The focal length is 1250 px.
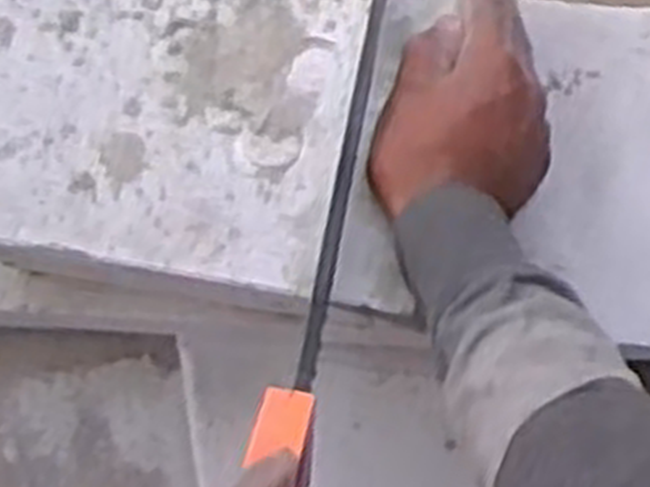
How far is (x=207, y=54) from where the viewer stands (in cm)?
64.4

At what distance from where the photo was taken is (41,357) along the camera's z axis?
0.89 m

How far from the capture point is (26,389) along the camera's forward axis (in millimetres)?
887

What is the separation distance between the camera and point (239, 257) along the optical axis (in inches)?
24.47

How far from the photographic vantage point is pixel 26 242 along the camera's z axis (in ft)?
2.10

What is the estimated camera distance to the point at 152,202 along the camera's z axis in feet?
2.08

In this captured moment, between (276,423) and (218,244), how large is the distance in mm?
126

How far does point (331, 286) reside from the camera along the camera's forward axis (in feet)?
1.98

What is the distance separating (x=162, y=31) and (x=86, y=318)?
183 millimetres

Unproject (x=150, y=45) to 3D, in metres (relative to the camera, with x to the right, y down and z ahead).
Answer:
(-0.084, -0.098, 0.648)

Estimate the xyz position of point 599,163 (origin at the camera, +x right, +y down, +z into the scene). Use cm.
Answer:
(15.5, -4.5, 69.6)

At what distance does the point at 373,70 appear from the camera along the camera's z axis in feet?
2.00

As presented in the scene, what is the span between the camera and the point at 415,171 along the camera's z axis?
0.57 meters

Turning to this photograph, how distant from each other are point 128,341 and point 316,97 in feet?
1.00

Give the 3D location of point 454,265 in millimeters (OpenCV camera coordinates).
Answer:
(55, 9, 533)
